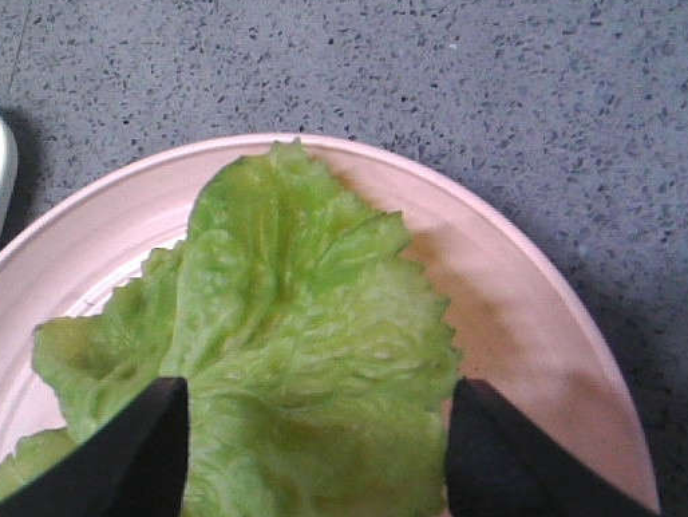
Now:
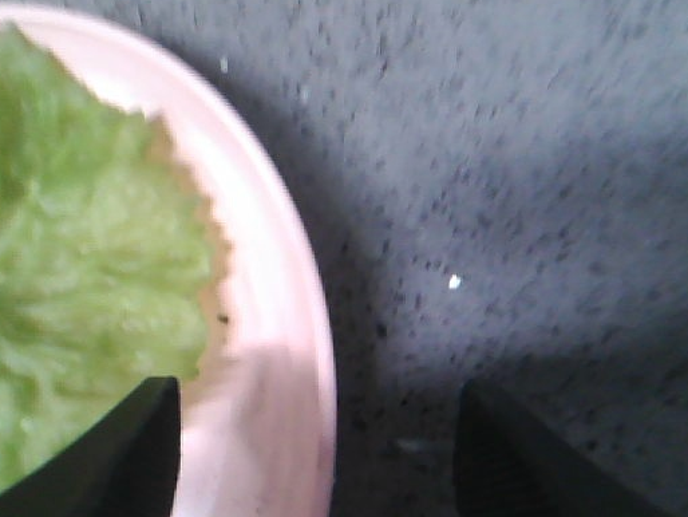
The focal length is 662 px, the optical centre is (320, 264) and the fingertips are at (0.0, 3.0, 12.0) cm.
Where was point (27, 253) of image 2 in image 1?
[293, 354]
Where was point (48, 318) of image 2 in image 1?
[307, 422]
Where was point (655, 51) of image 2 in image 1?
out of view
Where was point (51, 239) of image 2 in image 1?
[313, 340]
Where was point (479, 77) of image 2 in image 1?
out of view
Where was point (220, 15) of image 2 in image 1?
[499, 161]
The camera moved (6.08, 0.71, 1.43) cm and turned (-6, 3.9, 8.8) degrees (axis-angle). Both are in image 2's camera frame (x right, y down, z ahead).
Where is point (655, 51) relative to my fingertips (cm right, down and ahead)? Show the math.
In image 1: out of view, so can't triangulate
Estimated depth ≈ 15.5 cm
Right of the camera = (x − centre x) × depth / focal length = (655 − 320) × 15.5 / 662 = 7.8 cm
Down from the camera = (y − centre y) × depth / focal length = (51 − 264) × 15.5 / 662 = -5.0 cm
From the fingertips = (right, down, depth) − fingertips = (7.8, -5.0, 15.5) − (0.0, 3.0, 12.0) = (7.8, -8.0, 3.5) cm
Would closing now pinch that exact spot? no
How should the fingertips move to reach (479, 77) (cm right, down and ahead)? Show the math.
In image 1: out of view, so can't triangulate
Estimated depth ≈ 16.3 cm
Right of the camera = (x − centre x) × depth / focal length = (479 − 320) × 16.3 / 662 = 3.9 cm
Down from the camera = (y − centre y) × depth / focal length = (77 − 264) × 16.3 / 662 = -4.6 cm
From the fingertips = (right, down, depth) − fingertips = (3.9, -4.6, 16.3) − (0.0, 3.0, 12.0) = (3.9, -7.6, 4.3) cm
Would closing now pinch that exact spot? no
